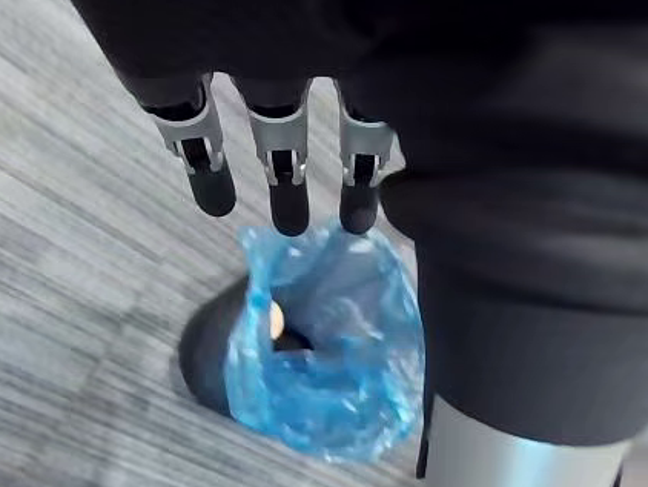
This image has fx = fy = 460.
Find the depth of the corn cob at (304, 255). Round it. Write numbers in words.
corn cob not visible
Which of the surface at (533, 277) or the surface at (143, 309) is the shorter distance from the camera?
the surface at (533, 277)
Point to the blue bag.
(326, 344)
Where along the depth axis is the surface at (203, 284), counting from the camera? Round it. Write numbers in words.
sixty-five centimetres
